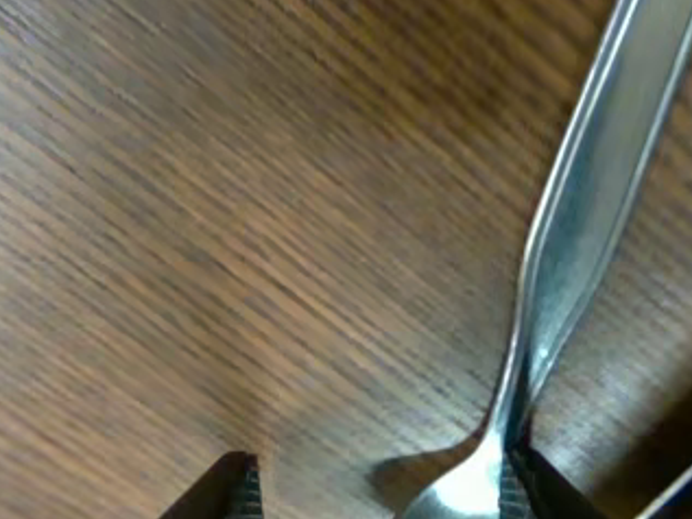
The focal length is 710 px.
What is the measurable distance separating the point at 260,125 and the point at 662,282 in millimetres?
50

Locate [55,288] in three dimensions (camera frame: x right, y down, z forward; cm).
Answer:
(-3.7, 0.4, 9.3)

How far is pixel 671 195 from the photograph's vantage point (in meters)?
0.077

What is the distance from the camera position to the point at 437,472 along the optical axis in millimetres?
99

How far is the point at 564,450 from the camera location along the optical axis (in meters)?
0.094

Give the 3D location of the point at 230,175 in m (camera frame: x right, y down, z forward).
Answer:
(-0.013, -0.010, 0.083)

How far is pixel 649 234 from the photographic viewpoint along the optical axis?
0.260 ft

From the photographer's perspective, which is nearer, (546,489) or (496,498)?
(546,489)

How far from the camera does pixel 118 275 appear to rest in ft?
0.300

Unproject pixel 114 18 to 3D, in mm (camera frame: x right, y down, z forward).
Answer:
(-25, -26, 77)

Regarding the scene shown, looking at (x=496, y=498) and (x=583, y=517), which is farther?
(x=496, y=498)

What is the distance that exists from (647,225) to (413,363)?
0.109 feet

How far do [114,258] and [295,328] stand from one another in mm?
24

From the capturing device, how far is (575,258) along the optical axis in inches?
3.22

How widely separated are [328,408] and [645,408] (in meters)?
0.041

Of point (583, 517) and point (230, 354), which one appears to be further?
point (230, 354)

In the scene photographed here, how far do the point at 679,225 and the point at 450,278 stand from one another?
0.088 ft

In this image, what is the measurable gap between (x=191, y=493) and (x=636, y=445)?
0.057 metres

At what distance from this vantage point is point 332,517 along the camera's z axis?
105 mm

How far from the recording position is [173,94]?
80 mm

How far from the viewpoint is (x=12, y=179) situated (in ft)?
0.286
